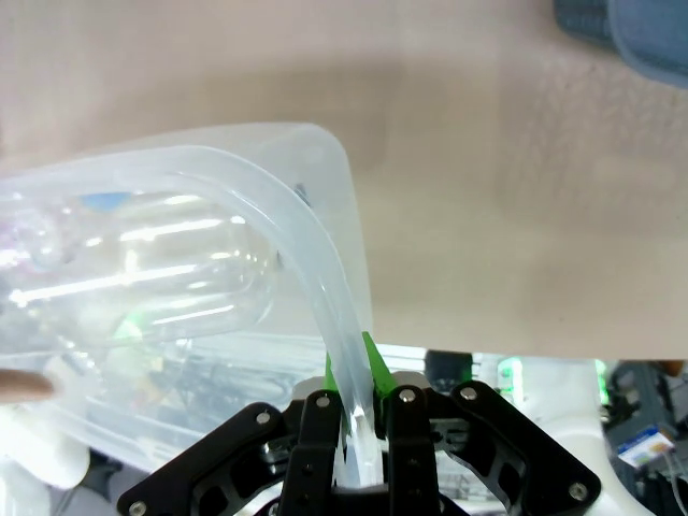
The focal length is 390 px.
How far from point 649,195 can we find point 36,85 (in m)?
0.634

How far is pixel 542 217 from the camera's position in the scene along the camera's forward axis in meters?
0.293

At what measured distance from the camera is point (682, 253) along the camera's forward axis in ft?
0.890

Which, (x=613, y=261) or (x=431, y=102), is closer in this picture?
(x=431, y=102)

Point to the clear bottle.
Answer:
(161, 269)

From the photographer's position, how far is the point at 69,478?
0.448 meters

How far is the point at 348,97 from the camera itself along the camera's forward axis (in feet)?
0.902

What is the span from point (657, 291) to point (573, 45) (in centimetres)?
25.1

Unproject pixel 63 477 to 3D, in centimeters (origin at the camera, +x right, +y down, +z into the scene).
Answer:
(-44.7, 33.7, 44.0)

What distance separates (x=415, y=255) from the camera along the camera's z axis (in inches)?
13.43

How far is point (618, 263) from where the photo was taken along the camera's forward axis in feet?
0.973

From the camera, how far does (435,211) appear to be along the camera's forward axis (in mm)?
312

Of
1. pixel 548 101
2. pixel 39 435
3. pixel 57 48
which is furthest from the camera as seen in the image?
pixel 39 435

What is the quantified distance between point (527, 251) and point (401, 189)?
0.122m

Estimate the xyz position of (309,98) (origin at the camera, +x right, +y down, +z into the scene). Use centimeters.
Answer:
(-2.7, -12.9, 28.2)

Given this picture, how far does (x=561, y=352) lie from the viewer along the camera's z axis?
1.206 feet

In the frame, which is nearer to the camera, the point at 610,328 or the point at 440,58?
the point at 440,58

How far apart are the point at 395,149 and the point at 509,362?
412 mm
